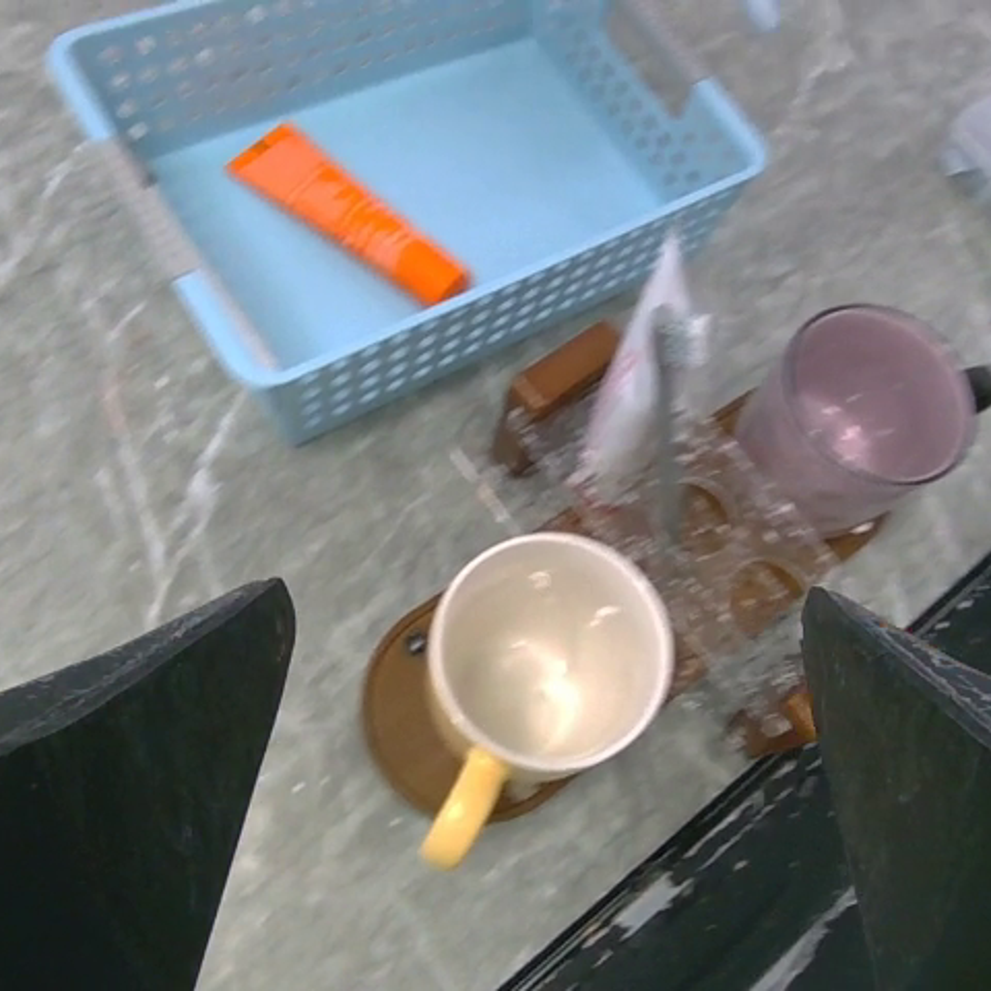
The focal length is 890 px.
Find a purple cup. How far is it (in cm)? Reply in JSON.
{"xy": [857, 418], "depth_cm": 46.3}
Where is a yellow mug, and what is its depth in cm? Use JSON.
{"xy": [548, 659], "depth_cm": 38.9}
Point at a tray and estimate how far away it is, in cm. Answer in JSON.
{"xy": [525, 114], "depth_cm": 55.2}
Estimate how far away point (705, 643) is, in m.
0.359
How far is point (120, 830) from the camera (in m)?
0.095
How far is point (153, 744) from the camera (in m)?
0.102
